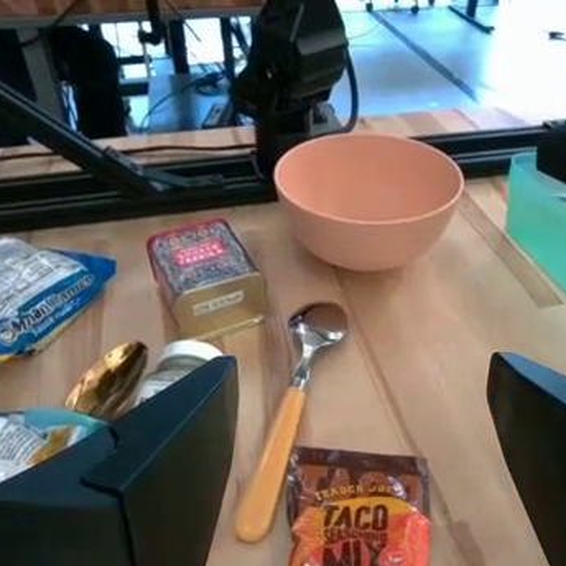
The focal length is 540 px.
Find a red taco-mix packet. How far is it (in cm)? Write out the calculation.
Position in the image: (357, 492)
Opposite edges: (290, 519), (428, 519)
Apparent span = 428 - 290 = 138 px
True span ≈ 7.1 cm
Distance from the camera = focal length · true span / apparent span = 540 · 7.1 / 138 = 27.8 cm
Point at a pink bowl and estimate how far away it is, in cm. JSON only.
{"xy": [369, 188], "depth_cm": 48.6}
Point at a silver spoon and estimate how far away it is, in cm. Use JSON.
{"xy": [318, 321], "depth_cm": 39.3}
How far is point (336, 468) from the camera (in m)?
0.306
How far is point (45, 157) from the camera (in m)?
0.599
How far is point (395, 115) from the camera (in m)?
0.712
